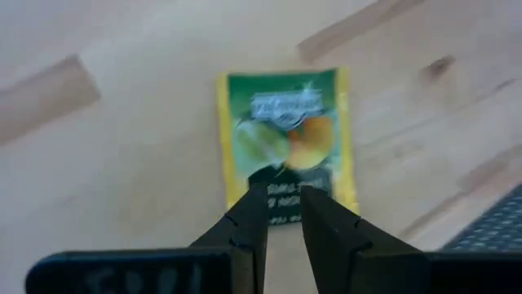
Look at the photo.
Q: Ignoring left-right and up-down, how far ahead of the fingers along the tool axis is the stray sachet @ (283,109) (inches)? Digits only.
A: 1.5
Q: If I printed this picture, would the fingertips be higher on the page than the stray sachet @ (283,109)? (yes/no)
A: no
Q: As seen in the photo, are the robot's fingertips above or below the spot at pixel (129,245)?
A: above
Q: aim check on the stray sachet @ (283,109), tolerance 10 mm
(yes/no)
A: no
